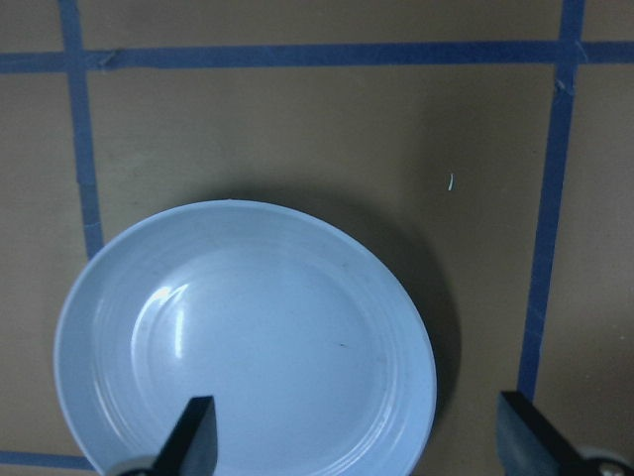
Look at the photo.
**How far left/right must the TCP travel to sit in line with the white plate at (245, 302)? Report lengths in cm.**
left: 5.2

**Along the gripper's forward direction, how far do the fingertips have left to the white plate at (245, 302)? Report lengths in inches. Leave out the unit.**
3.6

